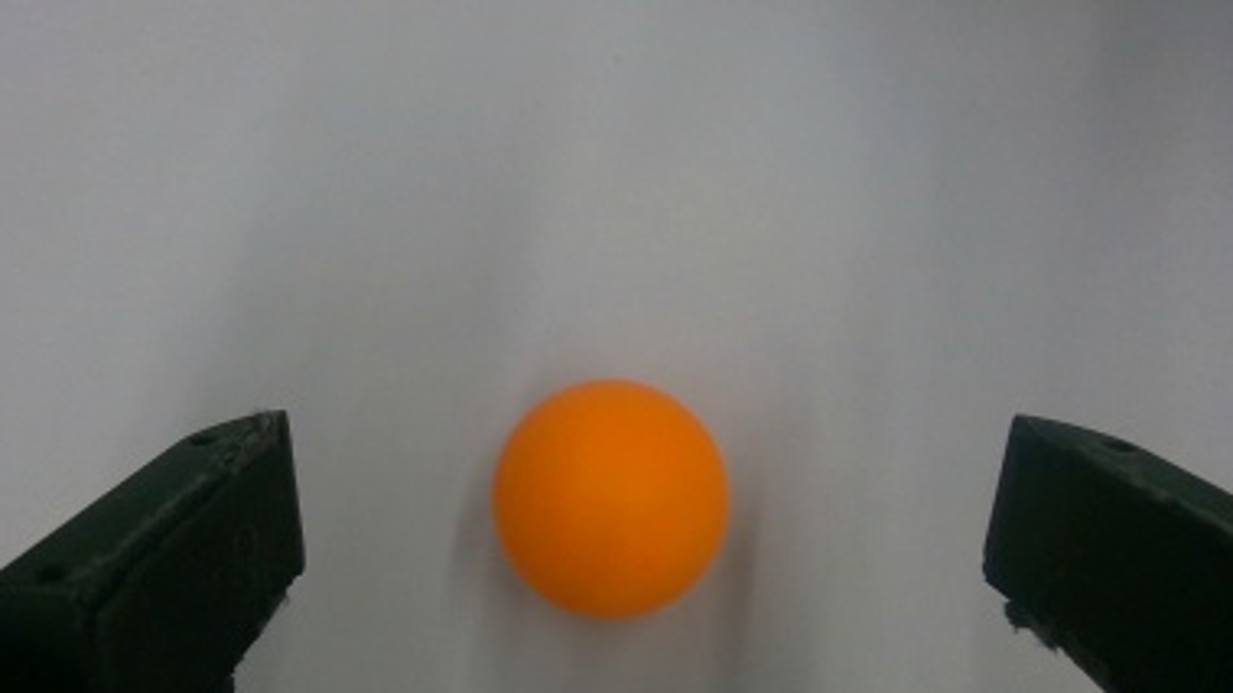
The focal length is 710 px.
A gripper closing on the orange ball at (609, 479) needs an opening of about 37 mm.
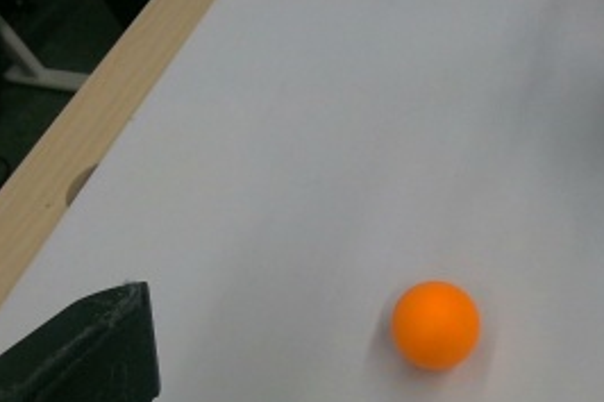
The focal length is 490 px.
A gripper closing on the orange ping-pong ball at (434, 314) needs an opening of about 38 mm.
